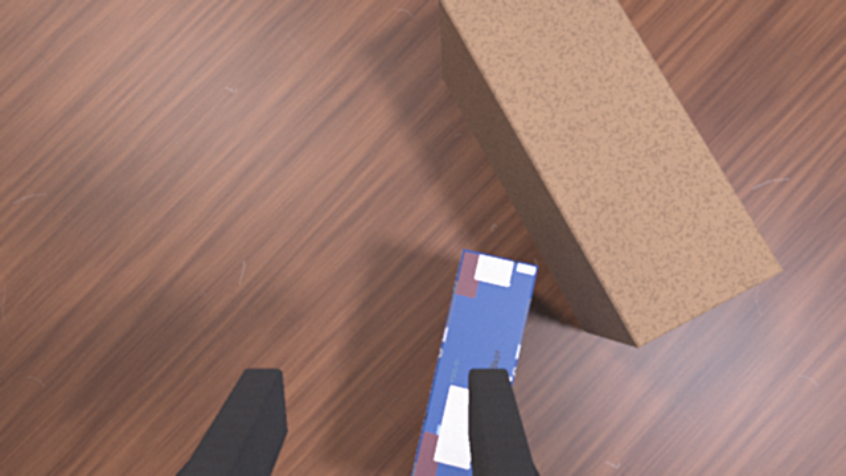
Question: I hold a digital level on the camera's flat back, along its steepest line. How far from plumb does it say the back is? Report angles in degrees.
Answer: 83

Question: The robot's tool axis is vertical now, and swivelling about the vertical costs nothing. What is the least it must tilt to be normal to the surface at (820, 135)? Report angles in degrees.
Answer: 0

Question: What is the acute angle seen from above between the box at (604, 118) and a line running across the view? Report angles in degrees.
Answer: 62

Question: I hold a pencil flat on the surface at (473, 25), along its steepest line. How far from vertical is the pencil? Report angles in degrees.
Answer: 90

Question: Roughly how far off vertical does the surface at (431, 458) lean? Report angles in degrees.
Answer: 90

